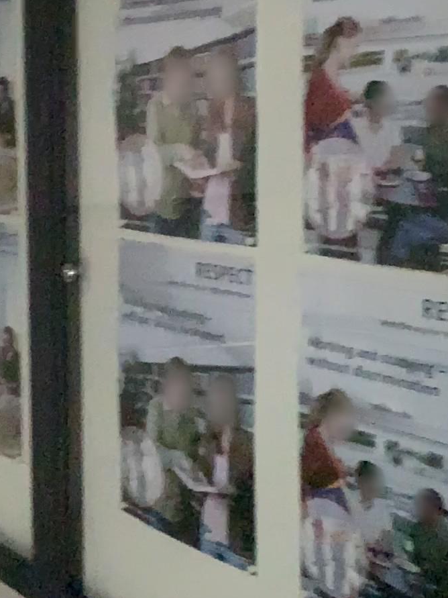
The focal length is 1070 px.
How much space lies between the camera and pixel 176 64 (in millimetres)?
1444

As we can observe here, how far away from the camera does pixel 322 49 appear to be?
125 cm

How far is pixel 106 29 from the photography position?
156cm

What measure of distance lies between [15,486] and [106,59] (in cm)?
78

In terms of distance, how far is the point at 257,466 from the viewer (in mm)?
1401

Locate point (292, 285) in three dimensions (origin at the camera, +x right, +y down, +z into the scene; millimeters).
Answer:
(83, -17, 1326)

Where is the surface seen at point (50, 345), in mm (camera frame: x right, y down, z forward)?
(-284, 78, 1752)

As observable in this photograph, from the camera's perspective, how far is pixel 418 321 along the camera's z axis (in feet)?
3.91

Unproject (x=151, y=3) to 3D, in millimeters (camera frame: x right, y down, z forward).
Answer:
(-101, -413, 1476)

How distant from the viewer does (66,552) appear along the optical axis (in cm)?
176

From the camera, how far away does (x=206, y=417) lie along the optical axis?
1473mm

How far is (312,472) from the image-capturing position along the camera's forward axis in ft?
4.40

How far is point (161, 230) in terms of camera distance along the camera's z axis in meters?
1.51
